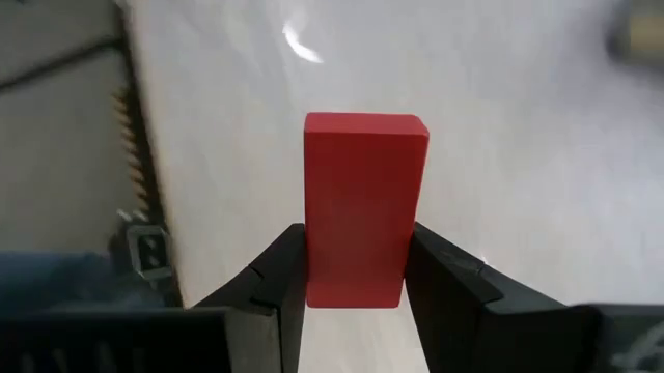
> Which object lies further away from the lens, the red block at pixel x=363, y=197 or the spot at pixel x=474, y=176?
The spot at pixel x=474, y=176.
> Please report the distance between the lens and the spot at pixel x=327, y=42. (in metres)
0.331 metres.
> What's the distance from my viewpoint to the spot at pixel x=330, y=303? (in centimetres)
10.5 centimetres.
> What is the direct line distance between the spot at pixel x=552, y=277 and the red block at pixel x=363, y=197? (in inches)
10.4 inches.
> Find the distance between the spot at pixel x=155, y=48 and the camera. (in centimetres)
36.5 centimetres.
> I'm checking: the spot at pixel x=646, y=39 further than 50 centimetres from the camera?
No.
